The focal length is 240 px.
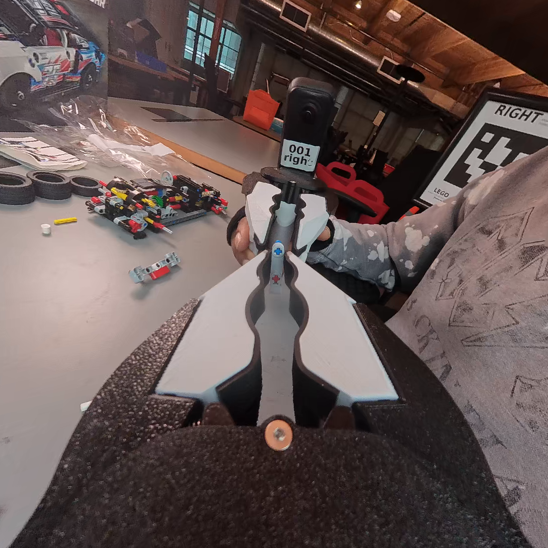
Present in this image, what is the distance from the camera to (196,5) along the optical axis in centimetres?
408.6

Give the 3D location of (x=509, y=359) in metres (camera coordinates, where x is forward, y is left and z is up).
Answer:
(0.193, -0.193, -0.069)

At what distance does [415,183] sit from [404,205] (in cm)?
12.4

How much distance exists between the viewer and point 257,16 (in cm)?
491.5

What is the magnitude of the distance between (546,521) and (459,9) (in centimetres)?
455.6

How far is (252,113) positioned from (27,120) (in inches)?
97.43

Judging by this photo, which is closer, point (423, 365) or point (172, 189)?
point (423, 365)

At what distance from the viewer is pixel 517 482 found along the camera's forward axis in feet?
0.535

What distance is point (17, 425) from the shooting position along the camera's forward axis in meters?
0.147

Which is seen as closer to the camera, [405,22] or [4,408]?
[4,408]

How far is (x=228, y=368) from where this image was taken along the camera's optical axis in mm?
70

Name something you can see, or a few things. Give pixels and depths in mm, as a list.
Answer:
- grey tabletop (67, 318): 210 mm
- printed box (45, 50): 430 mm
- framed black-and-white marker sign (501, 153): 596 mm
- grey-and-red beam (154, 268): 281 mm

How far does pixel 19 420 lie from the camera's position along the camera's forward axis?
0.149m

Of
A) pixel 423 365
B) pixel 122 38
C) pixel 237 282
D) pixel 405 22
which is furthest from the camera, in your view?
pixel 405 22

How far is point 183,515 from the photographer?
0.133 ft

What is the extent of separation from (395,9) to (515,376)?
643.6 cm

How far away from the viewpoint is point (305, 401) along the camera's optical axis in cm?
7.5

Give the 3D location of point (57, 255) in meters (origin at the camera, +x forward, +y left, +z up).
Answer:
(0.260, 0.227, 0.019)
